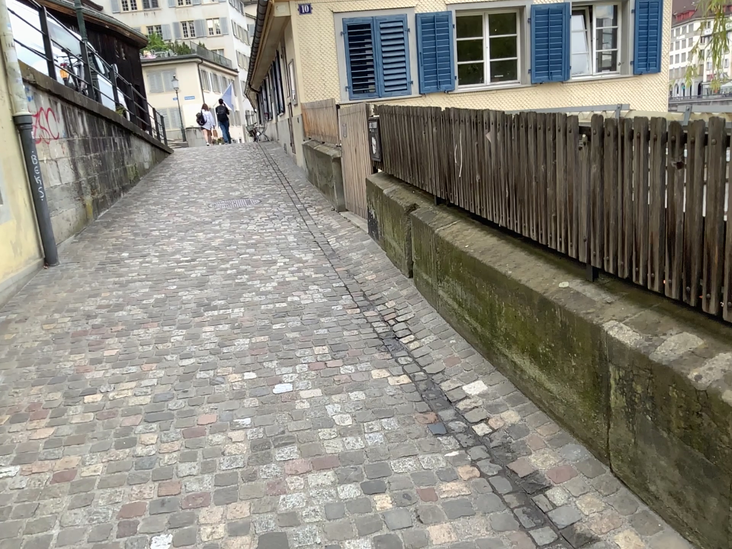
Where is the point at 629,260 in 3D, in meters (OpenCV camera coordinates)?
(0.96, -0.05, 2.15)

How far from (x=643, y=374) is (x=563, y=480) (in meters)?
0.56

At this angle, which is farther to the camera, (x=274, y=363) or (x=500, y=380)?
(x=274, y=363)

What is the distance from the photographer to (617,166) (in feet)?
7.02

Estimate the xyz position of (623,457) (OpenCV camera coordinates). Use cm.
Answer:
(92, 64, 213)

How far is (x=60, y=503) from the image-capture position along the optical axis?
2.28m

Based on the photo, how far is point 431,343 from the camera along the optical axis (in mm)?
3518

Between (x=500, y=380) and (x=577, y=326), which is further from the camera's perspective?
(x=500, y=380)

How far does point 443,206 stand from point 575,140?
69.9 inches

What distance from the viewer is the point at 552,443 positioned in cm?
246

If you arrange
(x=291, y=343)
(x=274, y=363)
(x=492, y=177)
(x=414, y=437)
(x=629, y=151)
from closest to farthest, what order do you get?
(x=629, y=151)
(x=414, y=437)
(x=492, y=177)
(x=274, y=363)
(x=291, y=343)

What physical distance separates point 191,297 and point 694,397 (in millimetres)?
3641

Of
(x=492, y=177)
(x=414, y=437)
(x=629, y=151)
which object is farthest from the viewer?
(x=492, y=177)

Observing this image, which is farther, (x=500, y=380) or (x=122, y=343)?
(x=122, y=343)

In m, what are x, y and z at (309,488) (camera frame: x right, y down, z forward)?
(-0.19, 0.82, 2.31)

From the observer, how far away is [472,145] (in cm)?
337

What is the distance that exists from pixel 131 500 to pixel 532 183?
2.13 m

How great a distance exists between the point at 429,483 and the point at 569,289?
96cm

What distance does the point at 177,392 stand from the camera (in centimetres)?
314

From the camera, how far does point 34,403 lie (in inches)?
120

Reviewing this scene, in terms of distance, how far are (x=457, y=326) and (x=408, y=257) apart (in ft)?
3.51

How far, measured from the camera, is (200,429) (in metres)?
2.77

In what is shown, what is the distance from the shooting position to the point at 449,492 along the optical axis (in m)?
2.26
